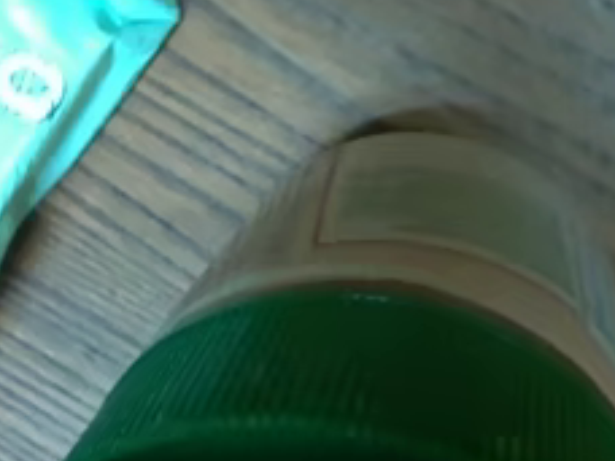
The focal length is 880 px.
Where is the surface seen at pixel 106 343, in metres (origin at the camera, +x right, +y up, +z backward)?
(-0.041, -0.024, -0.185)

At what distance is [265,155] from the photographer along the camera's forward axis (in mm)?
169

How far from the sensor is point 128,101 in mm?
171

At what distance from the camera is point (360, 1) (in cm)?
15.7

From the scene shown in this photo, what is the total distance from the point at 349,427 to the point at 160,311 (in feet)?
0.382

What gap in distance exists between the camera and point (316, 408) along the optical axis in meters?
0.071

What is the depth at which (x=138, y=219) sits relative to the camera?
17.7cm

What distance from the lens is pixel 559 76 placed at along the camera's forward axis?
15.4cm

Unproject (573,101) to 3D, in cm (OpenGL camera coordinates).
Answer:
(4.8, 2.3, -15.5)

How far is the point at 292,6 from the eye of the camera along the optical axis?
160 mm

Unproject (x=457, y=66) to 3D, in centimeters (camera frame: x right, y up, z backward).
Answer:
(2.7, 3.0, -15.7)

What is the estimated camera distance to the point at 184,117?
0.169m

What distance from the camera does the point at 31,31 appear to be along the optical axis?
15.1 cm

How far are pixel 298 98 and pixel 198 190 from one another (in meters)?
0.027
